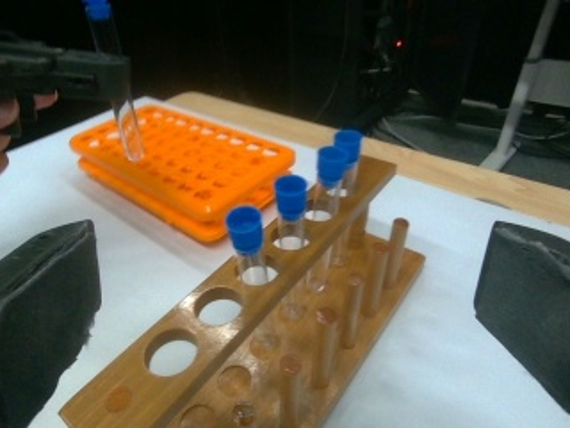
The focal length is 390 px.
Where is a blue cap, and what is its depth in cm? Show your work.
Position in the image: (291, 186)
Edges: (290, 175), (290, 220)
Size in pixels = 220 - 175 = 45 px
Actual size ≈ 2.2 cm
Depth = focal length · actual size / size in pixels = 390 · 2.2 / 45 = 19.1 cm
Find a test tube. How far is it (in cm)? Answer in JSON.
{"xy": [130, 129], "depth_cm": 25.9}
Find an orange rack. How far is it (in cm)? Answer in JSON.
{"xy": [209, 168], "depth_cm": 36.1}
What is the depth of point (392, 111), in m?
2.034
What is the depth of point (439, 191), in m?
0.381
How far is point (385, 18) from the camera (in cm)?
183.9
